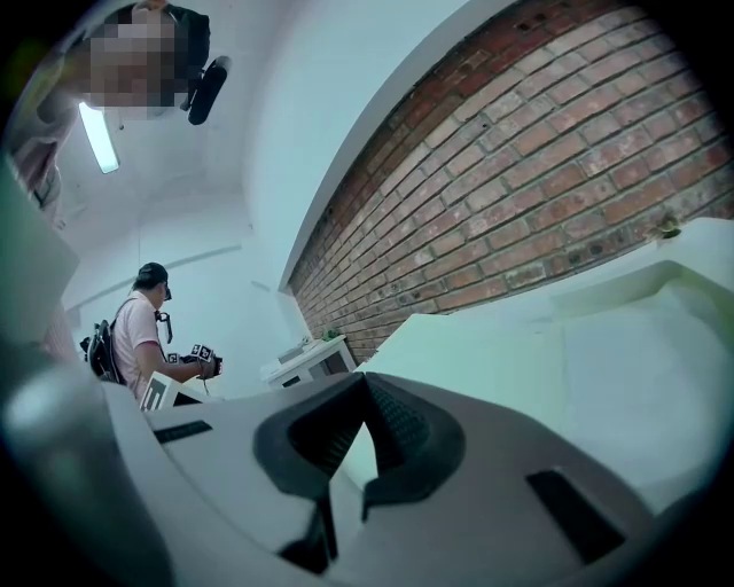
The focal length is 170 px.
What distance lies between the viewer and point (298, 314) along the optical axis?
181.7cm

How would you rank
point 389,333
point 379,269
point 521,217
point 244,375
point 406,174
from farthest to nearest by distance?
point 244,375
point 389,333
point 379,269
point 406,174
point 521,217

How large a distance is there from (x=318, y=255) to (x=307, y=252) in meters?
0.169

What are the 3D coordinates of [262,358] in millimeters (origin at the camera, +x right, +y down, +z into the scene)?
(-1066, 707, 1525)

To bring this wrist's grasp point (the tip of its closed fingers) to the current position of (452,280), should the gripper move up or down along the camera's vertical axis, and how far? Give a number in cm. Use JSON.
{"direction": "up", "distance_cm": 7.9}

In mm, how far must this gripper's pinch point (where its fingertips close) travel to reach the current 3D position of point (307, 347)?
1295

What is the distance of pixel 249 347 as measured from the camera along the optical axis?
4.931 ft

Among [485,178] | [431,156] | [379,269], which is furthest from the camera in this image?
[379,269]

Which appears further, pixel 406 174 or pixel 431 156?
pixel 406 174

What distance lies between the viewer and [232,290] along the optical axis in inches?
62.77

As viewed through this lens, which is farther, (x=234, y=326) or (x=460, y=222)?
(x=234, y=326)

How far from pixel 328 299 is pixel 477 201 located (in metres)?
1.048

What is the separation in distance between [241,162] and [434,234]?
259.1 cm

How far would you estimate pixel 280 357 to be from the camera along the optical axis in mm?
1120

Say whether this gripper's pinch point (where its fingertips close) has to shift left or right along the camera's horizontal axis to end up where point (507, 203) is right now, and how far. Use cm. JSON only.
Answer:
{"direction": "right", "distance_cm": 36.1}

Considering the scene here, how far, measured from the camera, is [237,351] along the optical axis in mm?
1443

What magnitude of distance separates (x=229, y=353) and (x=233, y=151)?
7.560 feet

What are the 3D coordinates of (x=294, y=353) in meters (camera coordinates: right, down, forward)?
(-0.527, 0.470, 1.148)

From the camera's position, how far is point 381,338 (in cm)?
89.4

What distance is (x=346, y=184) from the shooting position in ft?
2.398

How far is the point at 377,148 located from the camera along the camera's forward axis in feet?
1.817

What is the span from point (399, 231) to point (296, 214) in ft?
2.009

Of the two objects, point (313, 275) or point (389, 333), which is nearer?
point (389, 333)

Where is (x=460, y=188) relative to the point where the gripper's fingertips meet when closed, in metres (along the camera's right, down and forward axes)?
(0.270, -0.336, 0.310)

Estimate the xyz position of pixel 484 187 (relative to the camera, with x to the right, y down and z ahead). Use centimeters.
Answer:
(31.0, -26.8, 36.9)

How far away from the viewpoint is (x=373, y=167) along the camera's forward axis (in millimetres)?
602

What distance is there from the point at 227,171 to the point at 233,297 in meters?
1.683
